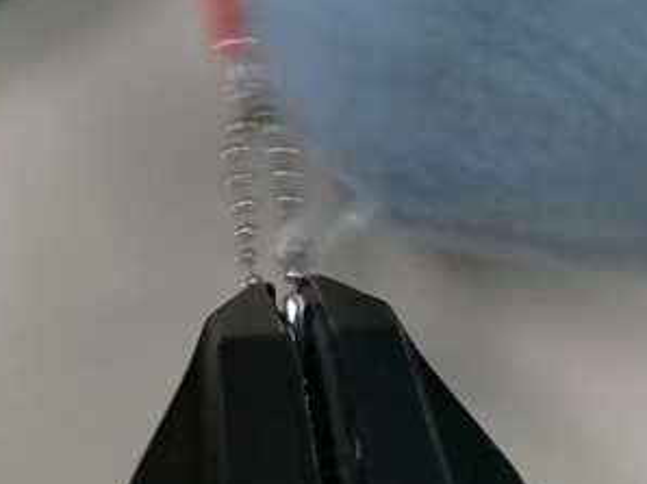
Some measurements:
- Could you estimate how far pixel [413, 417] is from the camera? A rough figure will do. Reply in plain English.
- Maybe 71 millimeters.
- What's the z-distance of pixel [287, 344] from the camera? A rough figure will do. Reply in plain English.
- Maybe 78 millimeters.
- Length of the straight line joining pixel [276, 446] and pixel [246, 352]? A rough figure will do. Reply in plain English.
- The distance is about 11 millimeters.
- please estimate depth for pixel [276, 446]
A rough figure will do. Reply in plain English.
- About 68 millimeters.
